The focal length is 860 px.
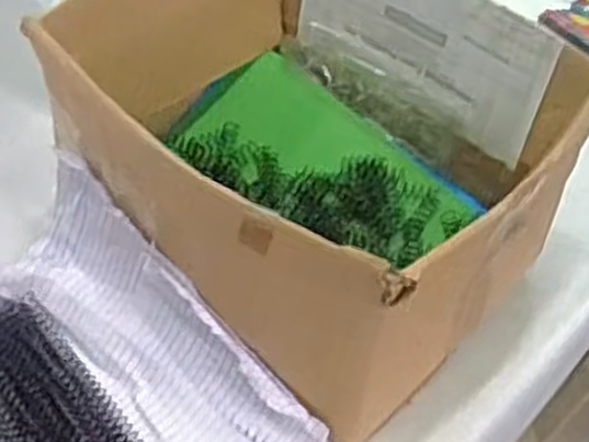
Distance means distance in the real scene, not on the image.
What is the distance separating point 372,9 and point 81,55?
21.0 centimetres

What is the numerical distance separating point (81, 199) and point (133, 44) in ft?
0.417

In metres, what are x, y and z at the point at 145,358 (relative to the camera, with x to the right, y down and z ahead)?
(-0.093, 0.086, 0.533)

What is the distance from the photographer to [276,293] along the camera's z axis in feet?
1.526

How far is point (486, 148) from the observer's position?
61.9 cm

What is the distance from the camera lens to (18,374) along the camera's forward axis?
51.8 cm

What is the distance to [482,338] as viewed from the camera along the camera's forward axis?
585 mm

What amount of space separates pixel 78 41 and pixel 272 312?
231 mm

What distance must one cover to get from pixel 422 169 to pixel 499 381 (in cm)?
17.5

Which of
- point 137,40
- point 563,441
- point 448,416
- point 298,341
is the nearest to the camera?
point 298,341

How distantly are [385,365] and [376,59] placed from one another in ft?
0.894

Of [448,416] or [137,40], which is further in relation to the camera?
[137,40]

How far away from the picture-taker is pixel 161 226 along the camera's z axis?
1.675ft

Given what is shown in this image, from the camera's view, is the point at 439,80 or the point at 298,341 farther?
the point at 439,80

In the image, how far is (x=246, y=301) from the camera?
48.8cm

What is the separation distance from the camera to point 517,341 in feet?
1.932

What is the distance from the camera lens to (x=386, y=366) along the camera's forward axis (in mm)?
469

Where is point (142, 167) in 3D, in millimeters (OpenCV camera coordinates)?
(-85, -29, 487)

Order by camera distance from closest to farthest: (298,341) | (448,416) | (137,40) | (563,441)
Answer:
(298,341)
(448,416)
(137,40)
(563,441)

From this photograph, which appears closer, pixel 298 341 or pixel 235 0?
pixel 298 341

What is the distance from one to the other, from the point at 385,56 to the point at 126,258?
24.8cm

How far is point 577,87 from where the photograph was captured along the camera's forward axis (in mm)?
538

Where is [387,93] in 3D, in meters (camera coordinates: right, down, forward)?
(0.070, -0.094, 0.657)
